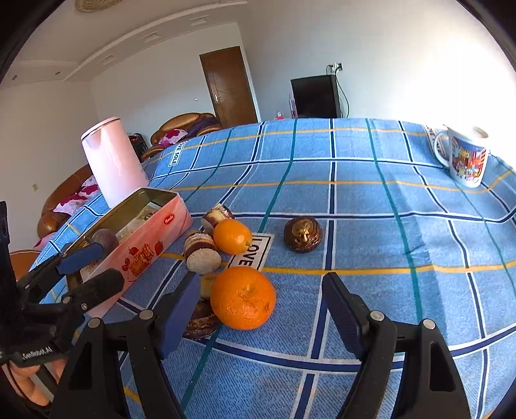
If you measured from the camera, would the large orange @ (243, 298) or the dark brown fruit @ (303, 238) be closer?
large orange
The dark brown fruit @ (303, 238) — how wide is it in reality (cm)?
3.8
